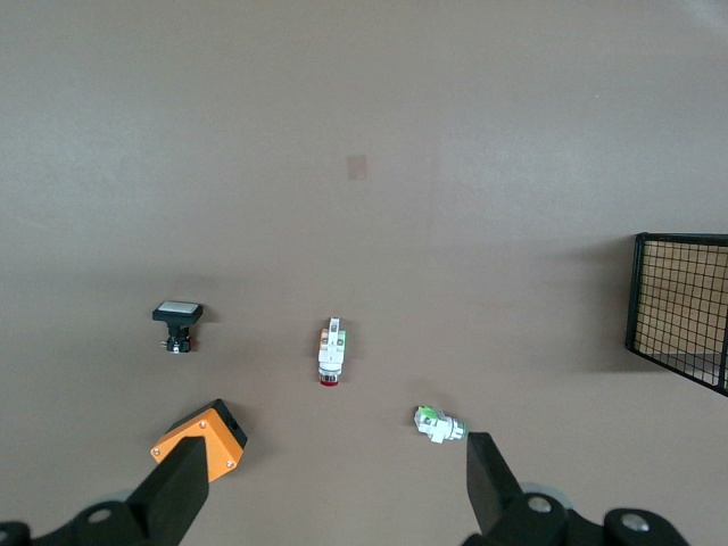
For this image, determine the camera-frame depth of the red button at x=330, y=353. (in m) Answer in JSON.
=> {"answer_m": 0.535}
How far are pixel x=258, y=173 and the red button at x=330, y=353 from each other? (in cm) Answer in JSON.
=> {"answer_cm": 23.5}
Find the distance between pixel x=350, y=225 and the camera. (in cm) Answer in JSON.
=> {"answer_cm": 55.0}
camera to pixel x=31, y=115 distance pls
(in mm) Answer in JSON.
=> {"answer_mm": 512}
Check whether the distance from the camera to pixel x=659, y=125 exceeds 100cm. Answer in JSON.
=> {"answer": false}
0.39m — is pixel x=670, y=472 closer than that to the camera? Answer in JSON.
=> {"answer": false}
